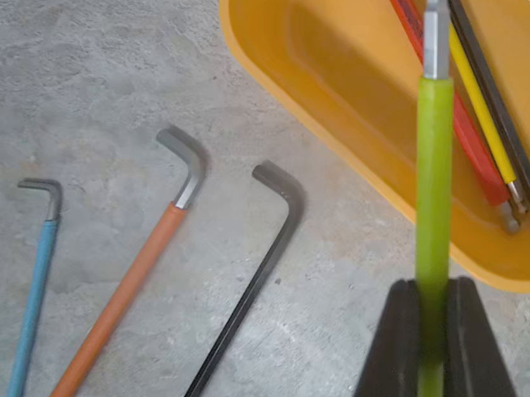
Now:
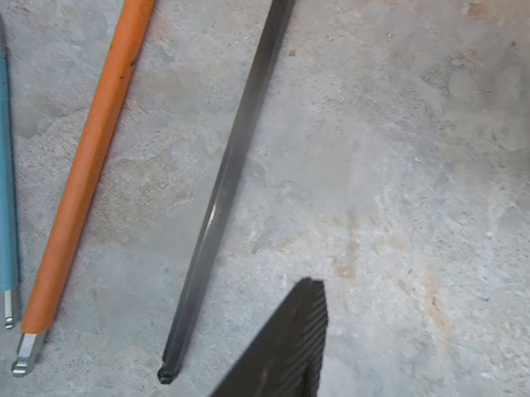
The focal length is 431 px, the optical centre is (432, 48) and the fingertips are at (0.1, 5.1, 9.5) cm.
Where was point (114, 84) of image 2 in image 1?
[142, 272]
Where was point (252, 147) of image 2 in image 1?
[230, 347]
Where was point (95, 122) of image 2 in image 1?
[119, 297]
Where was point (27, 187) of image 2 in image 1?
[45, 334]
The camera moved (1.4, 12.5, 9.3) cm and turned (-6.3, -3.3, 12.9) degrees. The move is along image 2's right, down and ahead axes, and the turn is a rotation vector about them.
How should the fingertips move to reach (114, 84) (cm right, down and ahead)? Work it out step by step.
Match in image 1: (142, 272)
Lens distortion: small, but non-square pixels can throw off triangulation
Depth ≈ 20.7 cm
Right of the camera = (x − centre x) × depth / focal length = (114 − 432) × 20.7 / 431 = -15.3 cm
Down from the camera = (y − centre y) × depth / focal length = (84 − 48) × 20.7 / 431 = 1.7 cm
Offset = (right, down, depth) − fingertips = (-15.3, 1.7, 20.7) − (0.1, 5.1, 9.5) = (-15.4, -3.4, 11.2) cm
If I closed now, would that point be between the fingertips? no
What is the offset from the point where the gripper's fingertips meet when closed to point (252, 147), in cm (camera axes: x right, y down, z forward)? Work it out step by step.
Match in image 1: (230, 347)
Lens distortion: small, but non-square pixels can throw off triangulation
Depth ≈ 20.6 cm
Right of the camera ≈ -8.6 cm
Down from the camera ≈ 4.4 cm
Offset = (right, down, depth) − fingertips = (-8.6, 4.4, 20.6) − (0.1, 5.1, 9.5) = (-8.7, -0.7, 11.1) cm
If I closed now, would that point be between the fingertips? no
